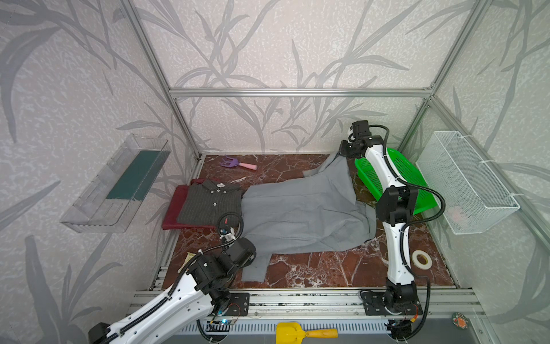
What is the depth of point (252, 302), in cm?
77.0
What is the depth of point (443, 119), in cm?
90.1
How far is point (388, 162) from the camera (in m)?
0.69
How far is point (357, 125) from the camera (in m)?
0.83
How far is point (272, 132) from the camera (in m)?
1.18
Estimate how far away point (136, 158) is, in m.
0.78
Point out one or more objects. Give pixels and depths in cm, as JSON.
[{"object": "dark striped folded shirt", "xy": [208, 201], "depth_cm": 96.7}, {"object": "purple pink toy rake", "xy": [230, 162], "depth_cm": 121.3}, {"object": "maroon folded shirt", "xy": [176, 199], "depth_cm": 102.1}, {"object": "round green red badge", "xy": [460, 320], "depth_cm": 72.2}]
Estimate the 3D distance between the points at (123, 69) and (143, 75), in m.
0.11
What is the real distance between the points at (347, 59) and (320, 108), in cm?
25.2
